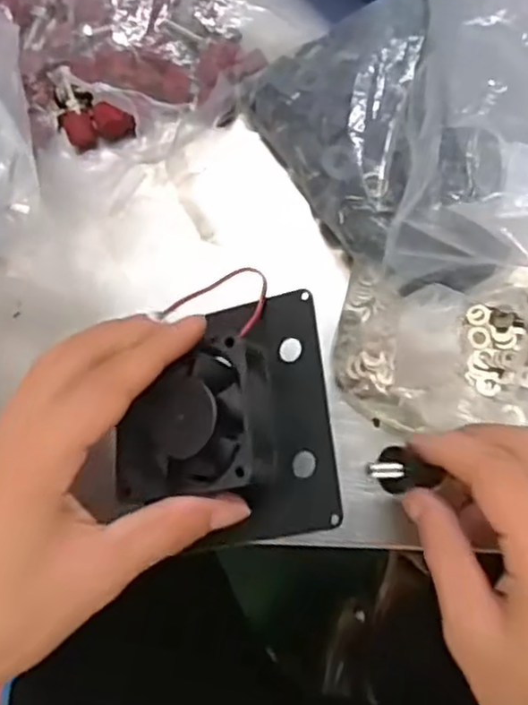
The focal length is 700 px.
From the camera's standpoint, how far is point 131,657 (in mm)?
634

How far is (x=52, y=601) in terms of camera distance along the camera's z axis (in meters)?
0.268

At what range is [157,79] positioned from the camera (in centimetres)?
38.2

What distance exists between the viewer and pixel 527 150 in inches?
8.31

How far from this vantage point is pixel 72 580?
0.884 ft

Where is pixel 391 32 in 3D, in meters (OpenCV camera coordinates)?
(0.066, -0.165, 0.340)

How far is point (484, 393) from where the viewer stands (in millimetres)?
342

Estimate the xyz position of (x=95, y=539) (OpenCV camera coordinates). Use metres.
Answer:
(-0.060, 0.066, 0.272)

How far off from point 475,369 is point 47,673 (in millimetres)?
438

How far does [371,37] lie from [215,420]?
0.209 meters

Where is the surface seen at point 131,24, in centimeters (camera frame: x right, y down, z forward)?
(-7.2, -17.8, 36.8)

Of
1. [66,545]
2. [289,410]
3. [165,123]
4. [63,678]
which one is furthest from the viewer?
[63,678]

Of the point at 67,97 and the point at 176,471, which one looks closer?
the point at 176,471

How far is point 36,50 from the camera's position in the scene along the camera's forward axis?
1.270ft

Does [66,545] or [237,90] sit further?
[237,90]

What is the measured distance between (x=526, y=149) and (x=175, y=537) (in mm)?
190

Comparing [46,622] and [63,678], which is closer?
[46,622]

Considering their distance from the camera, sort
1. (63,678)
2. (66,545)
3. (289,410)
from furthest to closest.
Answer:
1. (63,678)
2. (289,410)
3. (66,545)

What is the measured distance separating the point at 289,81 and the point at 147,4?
0.089m

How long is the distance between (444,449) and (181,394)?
0.360 ft

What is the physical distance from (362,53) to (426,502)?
8.61 inches

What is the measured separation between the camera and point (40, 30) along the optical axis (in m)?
0.386

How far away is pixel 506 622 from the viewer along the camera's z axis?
0.875ft
